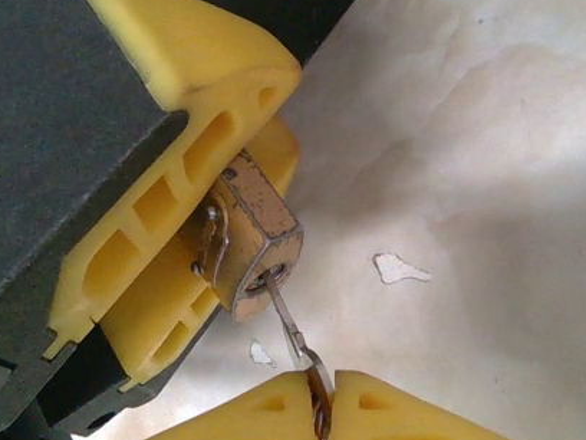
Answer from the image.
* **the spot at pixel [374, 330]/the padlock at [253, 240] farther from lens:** the spot at pixel [374, 330]
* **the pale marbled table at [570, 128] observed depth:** 10.5 cm
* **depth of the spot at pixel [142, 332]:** 10.9 cm
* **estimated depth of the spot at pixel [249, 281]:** 10.6 cm
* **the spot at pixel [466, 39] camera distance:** 12.5 cm
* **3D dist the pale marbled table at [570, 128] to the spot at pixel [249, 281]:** 6.7 cm
